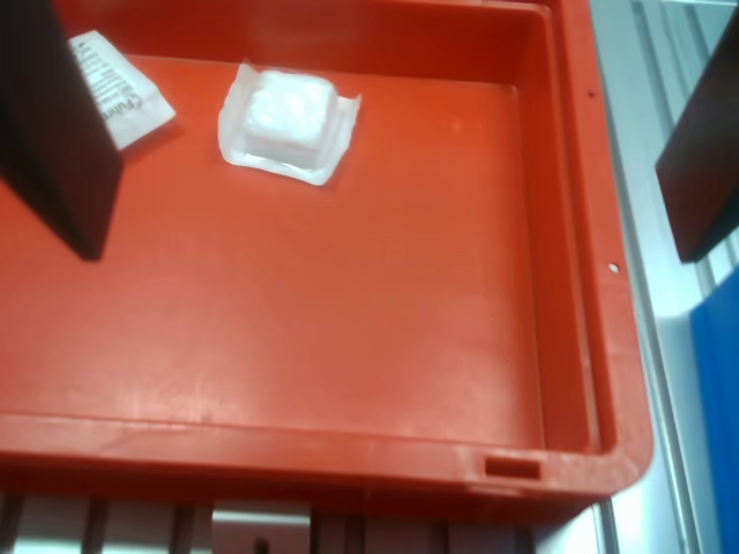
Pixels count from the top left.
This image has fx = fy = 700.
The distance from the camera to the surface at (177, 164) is 42 centimeters.
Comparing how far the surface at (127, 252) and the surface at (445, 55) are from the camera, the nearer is the surface at (127, 252).
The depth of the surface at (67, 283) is 38 centimeters.
